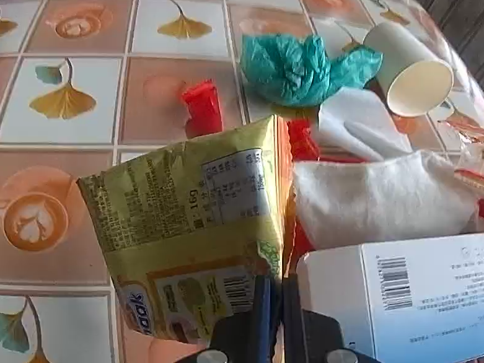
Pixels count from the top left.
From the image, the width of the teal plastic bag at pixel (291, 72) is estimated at 6 centimeters.
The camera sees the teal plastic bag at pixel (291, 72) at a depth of 28 centimeters.
